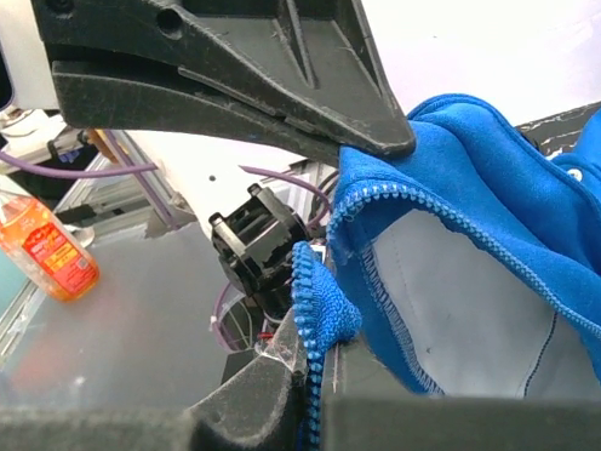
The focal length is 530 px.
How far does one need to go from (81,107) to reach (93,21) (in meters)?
0.032

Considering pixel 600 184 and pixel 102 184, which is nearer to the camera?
pixel 600 184

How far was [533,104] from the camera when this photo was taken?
0.734 metres

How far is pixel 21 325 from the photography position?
0.829 metres

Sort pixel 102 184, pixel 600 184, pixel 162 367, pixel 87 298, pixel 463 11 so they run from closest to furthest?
pixel 600 184, pixel 162 367, pixel 463 11, pixel 87 298, pixel 102 184

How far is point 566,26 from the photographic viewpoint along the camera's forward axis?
26.21 inches

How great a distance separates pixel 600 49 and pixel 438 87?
0.218 meters

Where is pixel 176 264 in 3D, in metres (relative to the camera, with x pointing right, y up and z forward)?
(-0.177, -0.058, 0.777)

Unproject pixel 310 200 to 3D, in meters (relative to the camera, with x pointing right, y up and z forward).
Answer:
(0.016, 0.034, 0.746)

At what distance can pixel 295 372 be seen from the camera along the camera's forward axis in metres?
0.094

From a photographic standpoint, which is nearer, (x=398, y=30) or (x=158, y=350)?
(x=158, y=350)

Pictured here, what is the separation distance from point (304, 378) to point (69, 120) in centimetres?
14.2

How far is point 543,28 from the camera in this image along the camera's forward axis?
0.671 metres

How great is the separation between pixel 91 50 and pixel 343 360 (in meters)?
0.140

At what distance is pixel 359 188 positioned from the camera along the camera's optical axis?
130 millimetres

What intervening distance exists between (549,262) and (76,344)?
692 millimetres

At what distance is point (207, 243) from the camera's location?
0.785 m

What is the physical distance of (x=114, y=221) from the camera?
979 mm

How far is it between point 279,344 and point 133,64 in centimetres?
11.8

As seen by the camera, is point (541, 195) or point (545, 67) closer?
point (541, 195)

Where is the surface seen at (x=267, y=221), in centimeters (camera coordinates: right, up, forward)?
(-3.0, 0.3, 49.7)

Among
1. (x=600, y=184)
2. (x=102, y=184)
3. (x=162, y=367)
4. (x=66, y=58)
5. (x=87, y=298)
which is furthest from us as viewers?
(x=102, y=184)

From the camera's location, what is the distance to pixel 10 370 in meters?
0.741
